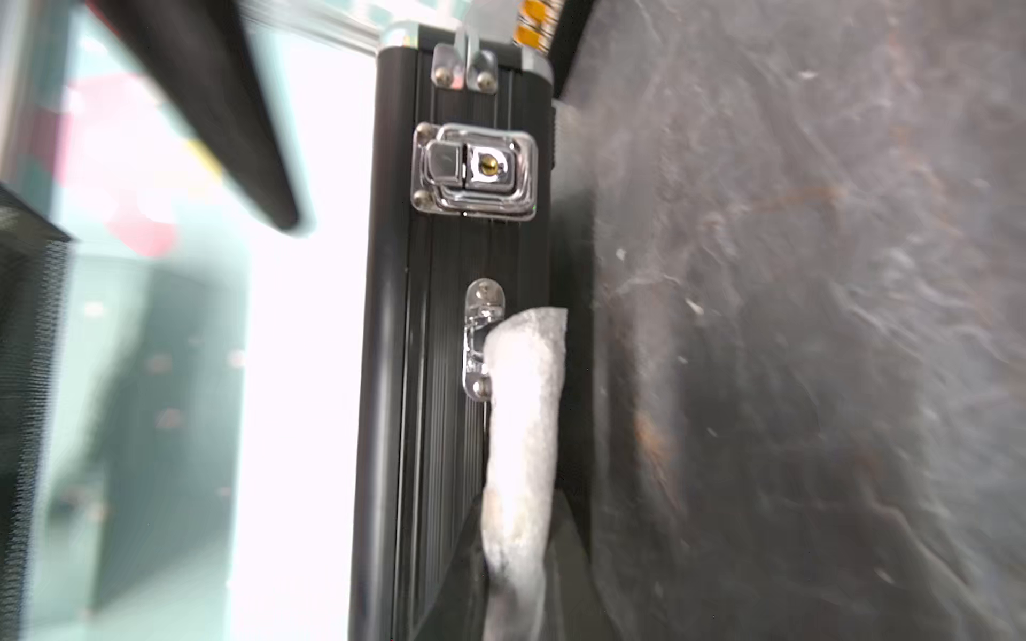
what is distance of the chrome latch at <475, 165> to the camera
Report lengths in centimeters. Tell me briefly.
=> Seen from the camera, the chrome latch at <475, 165> lies at a depth of 11.2 centimeters.
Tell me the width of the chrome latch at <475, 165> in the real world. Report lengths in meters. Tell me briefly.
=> From the image, the width of the chrome latch at <475, 165> is estimated at 0.027 meters.
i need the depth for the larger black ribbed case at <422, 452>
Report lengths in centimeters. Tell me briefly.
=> The distance between the lens and the larger black ribbed case at <422, 452> is 10.6 centimeters.
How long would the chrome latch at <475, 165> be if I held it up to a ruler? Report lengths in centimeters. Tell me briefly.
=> The longest measurement of the chrome latch at <475, 165> is around 4.0 centimeters.
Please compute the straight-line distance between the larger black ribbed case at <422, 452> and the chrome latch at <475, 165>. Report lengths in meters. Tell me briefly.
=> The larger black ribbed case at <422, 452> and the chrome latch at <475, 165> are 0.083 meters apart.
